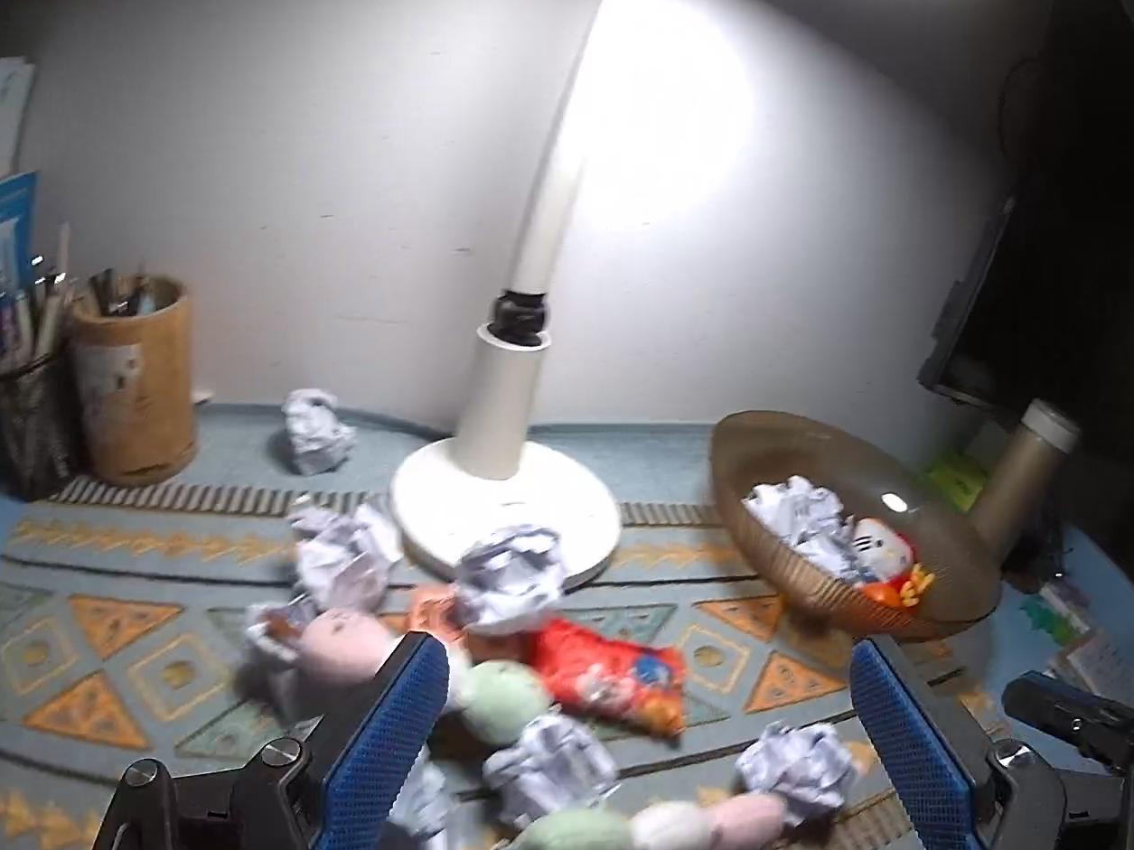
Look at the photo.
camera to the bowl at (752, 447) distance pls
The depth is 47.9cm.
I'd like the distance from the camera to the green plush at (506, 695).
The depth is 21.4cm.
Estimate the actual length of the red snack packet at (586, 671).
That's around 8.1cm.
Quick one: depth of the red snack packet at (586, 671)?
Depth: 26.5cm.
